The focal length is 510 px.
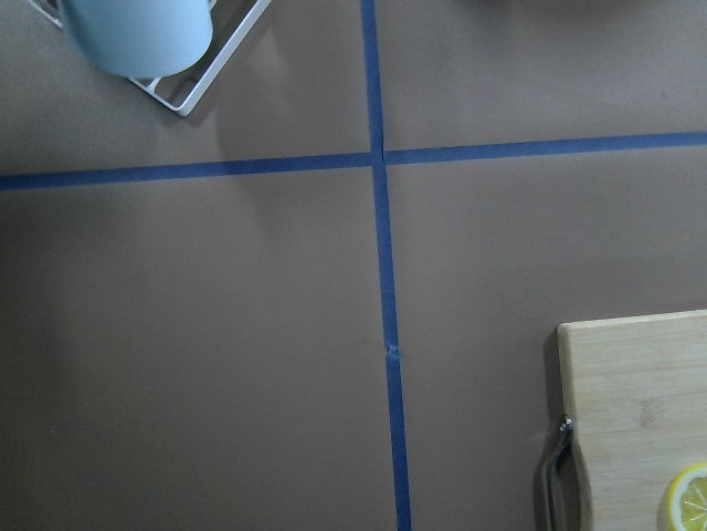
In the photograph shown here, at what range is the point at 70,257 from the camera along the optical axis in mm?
358

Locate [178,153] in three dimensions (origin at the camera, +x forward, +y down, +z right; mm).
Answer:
(360, -81, -123)

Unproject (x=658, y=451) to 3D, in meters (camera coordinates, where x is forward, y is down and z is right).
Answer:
(0.344, 0.123, 0.205)

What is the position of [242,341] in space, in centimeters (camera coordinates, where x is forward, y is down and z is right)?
(35.8, 5.1, -7.8)

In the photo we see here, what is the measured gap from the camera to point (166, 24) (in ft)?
0.827

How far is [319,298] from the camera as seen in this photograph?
359 mm

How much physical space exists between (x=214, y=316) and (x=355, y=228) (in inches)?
4.55

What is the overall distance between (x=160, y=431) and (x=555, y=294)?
0.956ft

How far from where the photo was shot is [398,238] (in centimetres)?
36.1

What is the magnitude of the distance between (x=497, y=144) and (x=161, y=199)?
0.239m

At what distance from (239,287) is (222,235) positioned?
0.125ft

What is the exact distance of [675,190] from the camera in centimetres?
36.4

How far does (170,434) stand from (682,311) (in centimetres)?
36.9

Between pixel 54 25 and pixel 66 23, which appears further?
pixel 54 25

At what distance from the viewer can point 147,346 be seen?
35.7cm

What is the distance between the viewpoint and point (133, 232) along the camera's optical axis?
35.9 centimetres

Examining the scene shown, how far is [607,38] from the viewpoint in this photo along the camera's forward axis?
0.366 meters

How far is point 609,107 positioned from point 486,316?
173mm

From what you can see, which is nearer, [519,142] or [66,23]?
[66,23]

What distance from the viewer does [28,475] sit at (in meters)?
0.354
